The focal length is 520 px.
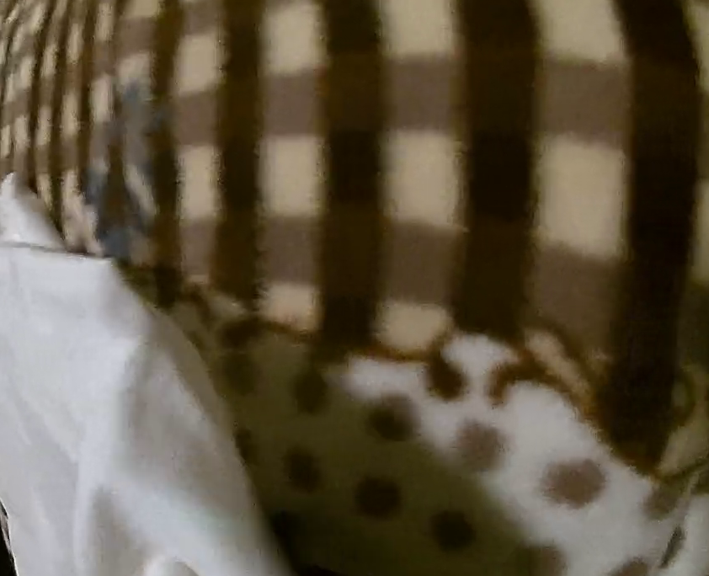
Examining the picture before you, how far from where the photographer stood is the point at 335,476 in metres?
0.108

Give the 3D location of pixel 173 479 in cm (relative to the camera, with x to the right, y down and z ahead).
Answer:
(-3.4, 3.7, 9.0)

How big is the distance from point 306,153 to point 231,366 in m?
0.056

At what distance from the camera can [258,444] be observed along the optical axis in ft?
0.399

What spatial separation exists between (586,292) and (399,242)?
35 millimetres

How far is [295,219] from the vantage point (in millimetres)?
110

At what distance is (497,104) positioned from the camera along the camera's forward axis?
0.269ft

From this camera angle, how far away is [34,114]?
0.201 m

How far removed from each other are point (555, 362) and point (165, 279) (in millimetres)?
106

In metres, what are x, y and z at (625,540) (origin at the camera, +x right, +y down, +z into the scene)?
(0.049, 0.039, 0.072)

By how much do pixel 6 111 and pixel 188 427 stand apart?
24.5 centimetres

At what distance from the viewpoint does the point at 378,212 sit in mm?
97

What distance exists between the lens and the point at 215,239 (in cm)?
12.6

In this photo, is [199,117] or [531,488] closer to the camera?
[531,488]

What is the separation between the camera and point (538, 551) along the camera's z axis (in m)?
0.081

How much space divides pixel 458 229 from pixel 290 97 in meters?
0.047

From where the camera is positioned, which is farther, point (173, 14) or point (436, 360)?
point (173, 14)

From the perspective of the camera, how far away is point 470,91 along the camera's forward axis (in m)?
0.084

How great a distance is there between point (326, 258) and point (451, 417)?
0.040m

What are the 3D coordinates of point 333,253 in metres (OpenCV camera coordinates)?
(-0.004, -0.007, 0.104)

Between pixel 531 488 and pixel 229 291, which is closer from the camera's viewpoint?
pixel 531 488
